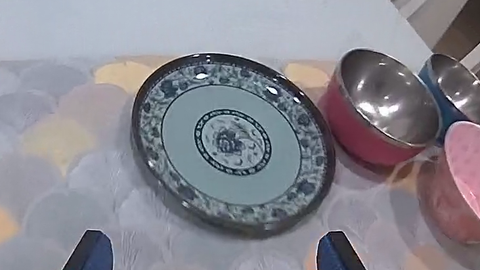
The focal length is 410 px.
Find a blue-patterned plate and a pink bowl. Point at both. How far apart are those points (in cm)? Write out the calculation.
Blue-patterned plate: pixel (224, 133), depth ≈ 34.3 cm
Pink bowl: pixel (479, 198), depth ≈ 38.0 cm
Difference across the image ≈ 30.1 cm
Depth difference = 38.0 − 34.3 = 3.7 cm
Total distance = √(difference across the image² + depth difference²) = √(30.1² + 3.7²) = 30.3 cm
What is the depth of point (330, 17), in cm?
55.3
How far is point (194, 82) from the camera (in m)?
0.364
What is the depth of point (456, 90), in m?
0.446
